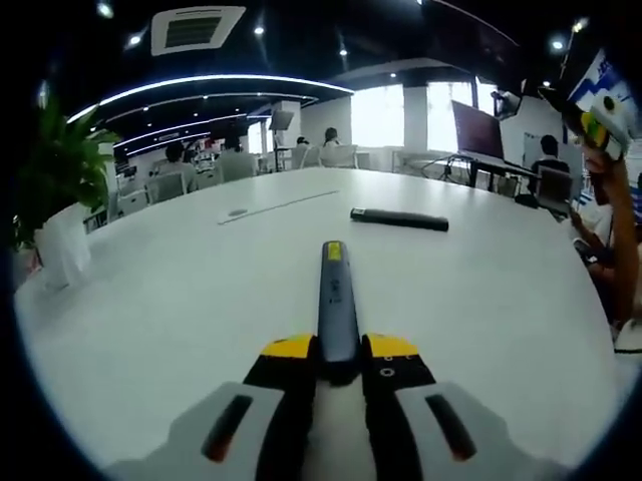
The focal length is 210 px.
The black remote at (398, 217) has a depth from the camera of 12in.
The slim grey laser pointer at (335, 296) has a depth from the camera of 6in.
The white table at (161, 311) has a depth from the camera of 5in.
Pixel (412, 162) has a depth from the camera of 171in.
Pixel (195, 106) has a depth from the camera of 158in.
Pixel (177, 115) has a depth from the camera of 159in.
